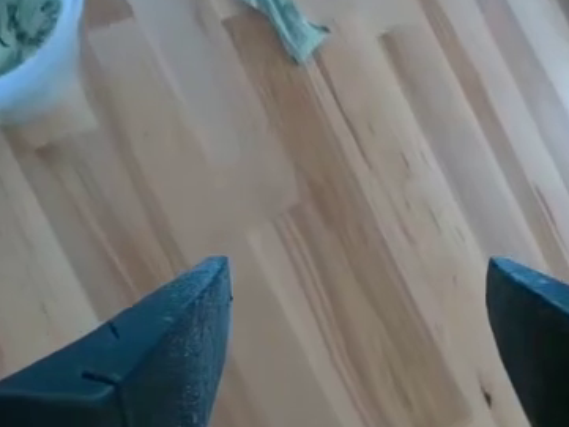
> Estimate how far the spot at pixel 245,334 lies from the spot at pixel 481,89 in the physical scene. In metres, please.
Approximately 0.228 m.
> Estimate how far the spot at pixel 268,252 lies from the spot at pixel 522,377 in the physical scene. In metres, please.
Approximately 0.212 m.
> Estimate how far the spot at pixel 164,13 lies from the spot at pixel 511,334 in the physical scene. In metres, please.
Approximately 0.266 m.
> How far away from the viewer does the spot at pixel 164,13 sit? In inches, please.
Its depth is about 11.5 in.
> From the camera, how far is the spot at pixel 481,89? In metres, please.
Looks like 0.344 m.
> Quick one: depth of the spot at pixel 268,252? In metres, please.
0.296 m from the camera.
